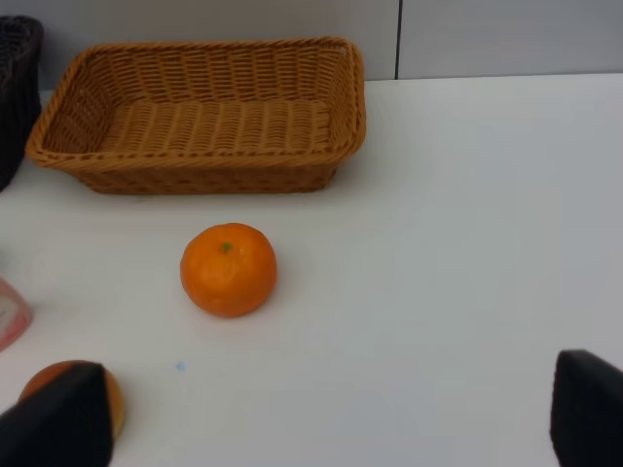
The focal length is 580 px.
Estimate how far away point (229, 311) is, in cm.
44.1
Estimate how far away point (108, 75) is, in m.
0.63
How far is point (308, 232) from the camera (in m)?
0.52
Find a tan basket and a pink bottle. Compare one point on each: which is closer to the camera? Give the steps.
Tan basket: pixel (187, 117), depth ≈ 63.6 cm
Pink bottle: pixel (16, 315), depth ≈ 45.7 cm
Comparison: 45.7 < 63.6
Closer to the camera: pink bottle
